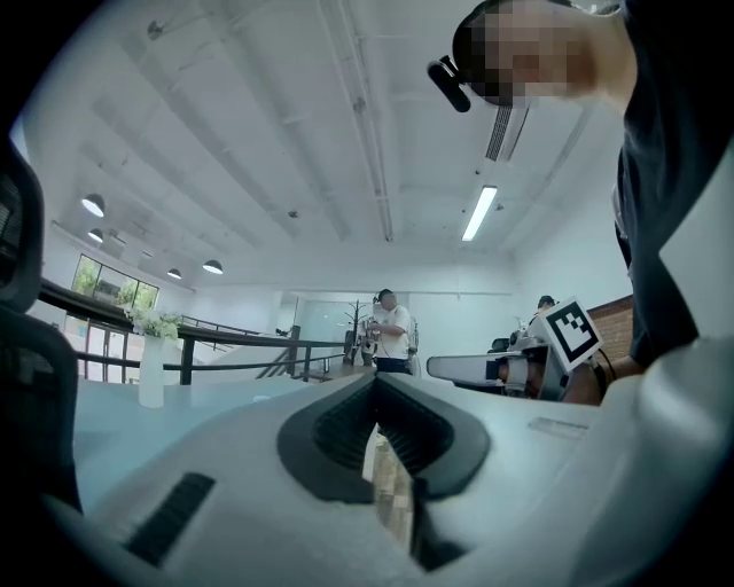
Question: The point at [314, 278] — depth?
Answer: 416.6 cm.

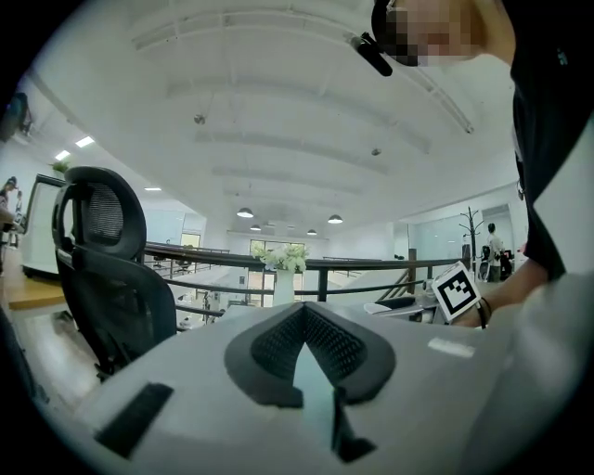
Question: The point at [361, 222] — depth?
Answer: 520.6 cm.

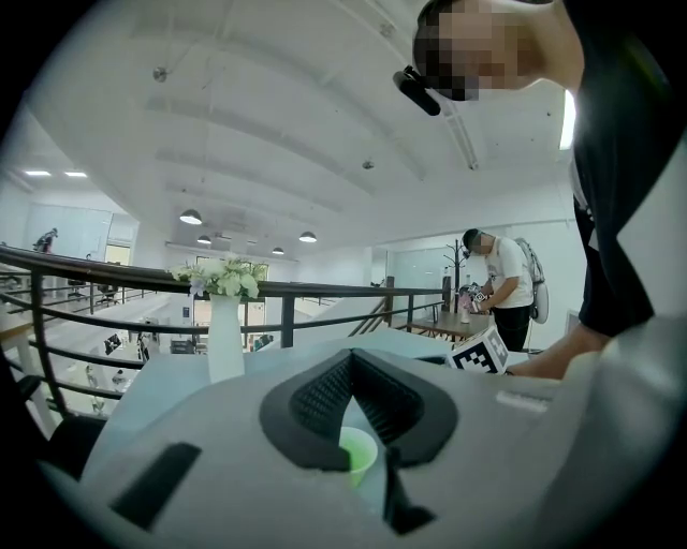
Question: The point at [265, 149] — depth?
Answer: 269.4 cm.

